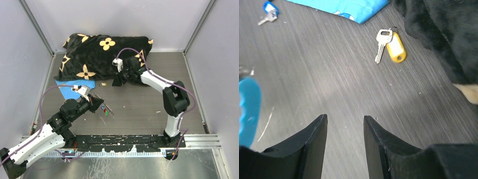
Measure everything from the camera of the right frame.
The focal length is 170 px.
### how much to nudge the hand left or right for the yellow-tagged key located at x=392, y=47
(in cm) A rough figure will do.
Right by 7 cm.

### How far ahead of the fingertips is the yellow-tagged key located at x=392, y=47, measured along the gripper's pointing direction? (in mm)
About 139 mm.

